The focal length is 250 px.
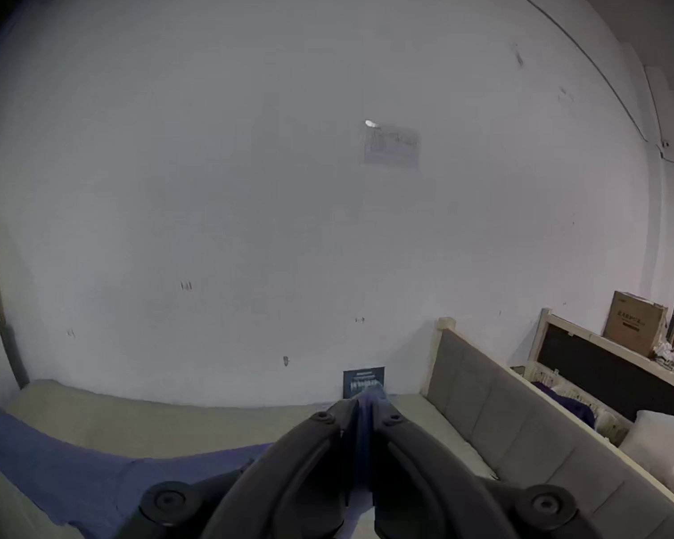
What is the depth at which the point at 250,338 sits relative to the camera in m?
0.832

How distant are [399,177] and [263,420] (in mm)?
987

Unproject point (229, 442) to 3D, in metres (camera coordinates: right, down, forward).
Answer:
(-0.362, 0.537, 0.641)

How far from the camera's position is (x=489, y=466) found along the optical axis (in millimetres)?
490

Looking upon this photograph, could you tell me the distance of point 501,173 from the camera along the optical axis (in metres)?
0.925

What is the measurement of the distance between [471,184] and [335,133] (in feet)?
1.879

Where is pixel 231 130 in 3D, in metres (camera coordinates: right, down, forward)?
(-0.344, -0.444, 0.697)

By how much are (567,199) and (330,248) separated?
1452 mm

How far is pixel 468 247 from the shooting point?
952mm

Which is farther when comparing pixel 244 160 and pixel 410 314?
pixel 410 314

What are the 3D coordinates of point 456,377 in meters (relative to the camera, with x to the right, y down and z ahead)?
(0.413, 0.374, 0.763)

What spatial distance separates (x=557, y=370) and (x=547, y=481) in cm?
104.5

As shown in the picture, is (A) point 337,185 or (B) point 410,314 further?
(B) point 410,314

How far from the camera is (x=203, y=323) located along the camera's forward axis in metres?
0.785

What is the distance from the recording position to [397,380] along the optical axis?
99.8 centimetres

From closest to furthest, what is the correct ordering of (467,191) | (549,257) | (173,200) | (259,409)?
(173,200) → (259,409) → (467,191) → (549,257)

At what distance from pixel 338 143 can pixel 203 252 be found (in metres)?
0.557

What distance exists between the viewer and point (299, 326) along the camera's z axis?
2.831 feet

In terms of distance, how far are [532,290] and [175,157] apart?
1715 millimetres

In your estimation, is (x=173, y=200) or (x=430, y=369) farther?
(x=430, y=369)

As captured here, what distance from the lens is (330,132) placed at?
76.6cm

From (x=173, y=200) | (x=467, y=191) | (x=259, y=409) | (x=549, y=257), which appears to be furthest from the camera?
(x=549, y=257)

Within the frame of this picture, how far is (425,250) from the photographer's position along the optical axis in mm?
912
